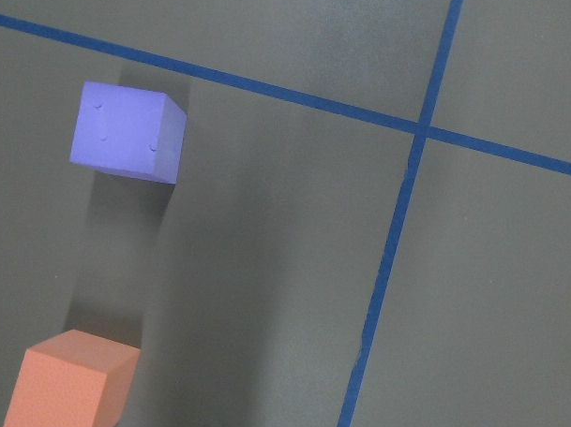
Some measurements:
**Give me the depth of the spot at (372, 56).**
Approx. 0.368 m.

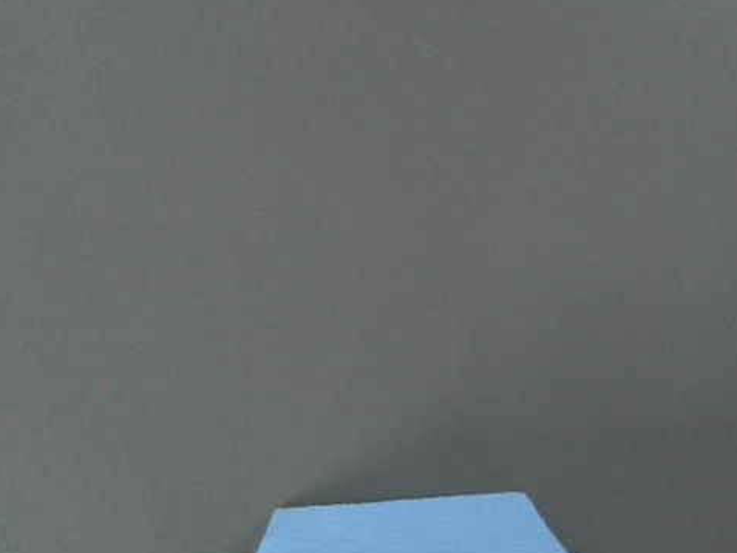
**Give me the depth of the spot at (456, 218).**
Approx. 0.175 m.

